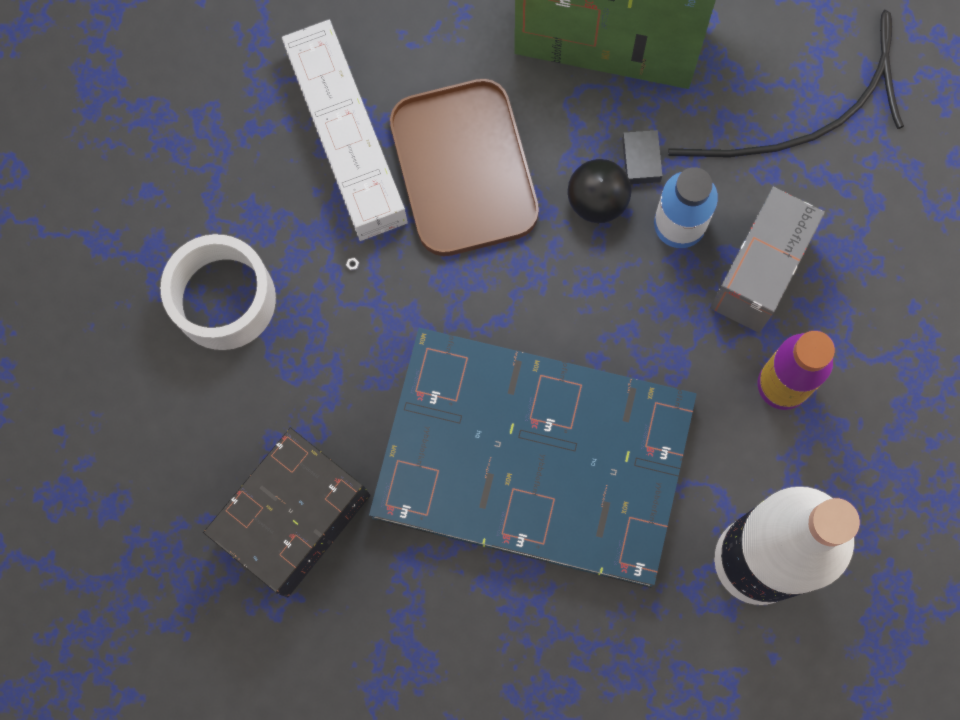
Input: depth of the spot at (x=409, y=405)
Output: roughly 4 ft
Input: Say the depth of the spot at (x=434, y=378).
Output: roughly 4 ft
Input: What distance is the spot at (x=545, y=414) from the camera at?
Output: roughly 4 ft
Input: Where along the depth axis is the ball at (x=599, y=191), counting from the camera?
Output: roughly 4 ft
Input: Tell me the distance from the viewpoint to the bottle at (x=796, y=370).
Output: roughly 4 ft
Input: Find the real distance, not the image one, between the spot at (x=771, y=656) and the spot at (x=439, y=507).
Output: roughly 1 ft
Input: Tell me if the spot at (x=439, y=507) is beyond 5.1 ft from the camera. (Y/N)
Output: N
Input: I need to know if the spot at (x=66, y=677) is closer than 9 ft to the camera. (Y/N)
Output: Y
